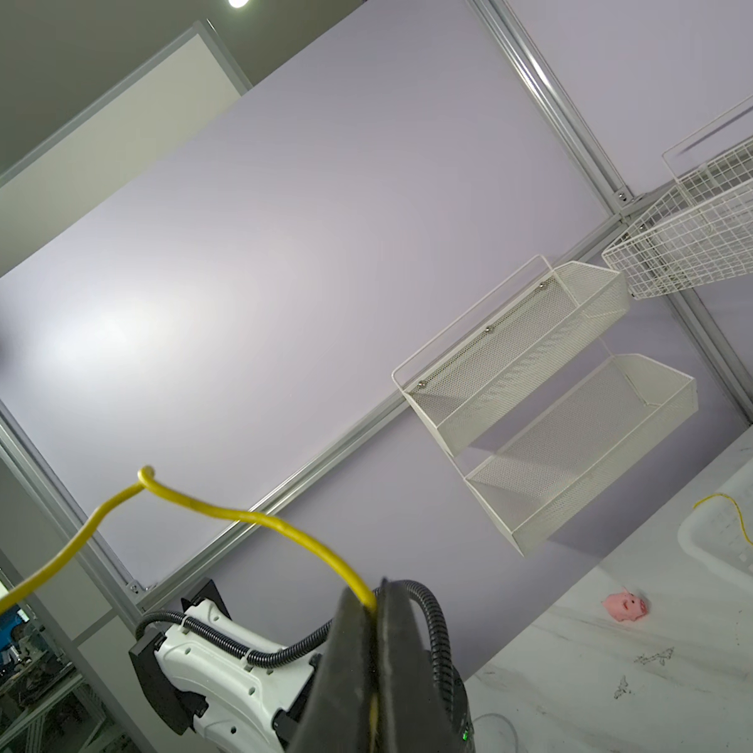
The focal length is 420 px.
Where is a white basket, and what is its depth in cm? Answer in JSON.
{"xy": [625, 406], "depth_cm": 69.9}
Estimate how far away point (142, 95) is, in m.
0.86
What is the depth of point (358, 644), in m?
0.07
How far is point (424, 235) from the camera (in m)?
0.72
